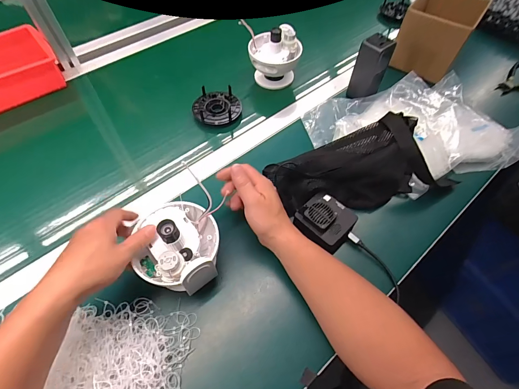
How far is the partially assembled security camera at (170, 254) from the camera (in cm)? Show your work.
Edge pixels: (175, 201), (175, 291)
Actual size ≈ 12.2 cm
Size in pixels = 291 - 201 = 90 px
Focal length ≈ 290 px
Depth = focal length * actual size / size in pixels = 290 * 12.2 / 90 = 39.3 cm
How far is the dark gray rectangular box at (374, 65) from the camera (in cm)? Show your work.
Edge pixels: (381, 33), (356, 98)
Actual size ≈ 14.1 cm
Size in pixels = sqrt((381 - 356)^2 + (98 - 33)^2) = 70 px
Depth = focal length * actual size / size in pixels = 290 * 14.1 / 70 = 58.4 cm
